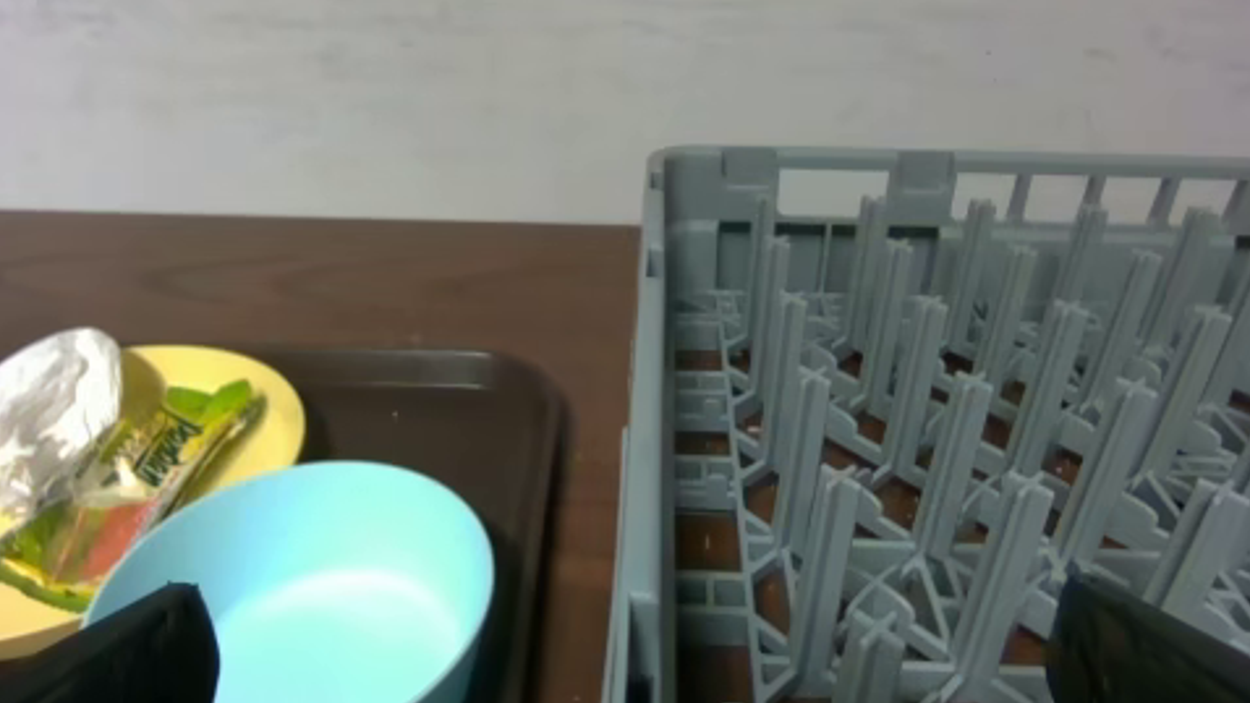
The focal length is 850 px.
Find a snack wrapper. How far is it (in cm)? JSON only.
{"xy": [56, 555], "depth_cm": 30.7}
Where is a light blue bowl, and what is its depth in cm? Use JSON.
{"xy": [336, 557], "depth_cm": 30.6}
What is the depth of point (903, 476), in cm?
36.0
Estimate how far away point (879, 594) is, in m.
0.289
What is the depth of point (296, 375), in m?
0.437
